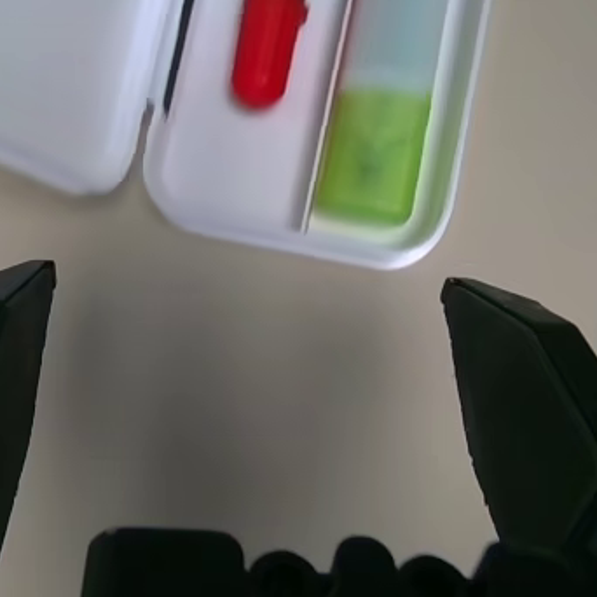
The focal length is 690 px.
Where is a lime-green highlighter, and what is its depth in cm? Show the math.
Pixel: (402, 2)
Opposite edges: (349, 22), (440, 40)
Span in pixels = √((440 − 349)² + (40 − 22)²) = 93 px
Real span ≈ 2.6 cm
Depth = focal length × real span ÷ span in pixels = 690 × 2.6 ÷ 93 = 19.3 cm
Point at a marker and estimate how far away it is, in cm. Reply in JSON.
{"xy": [274, 13], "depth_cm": 19.5}
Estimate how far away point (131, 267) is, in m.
0.20
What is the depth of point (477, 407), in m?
0.11
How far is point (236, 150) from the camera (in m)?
0.20
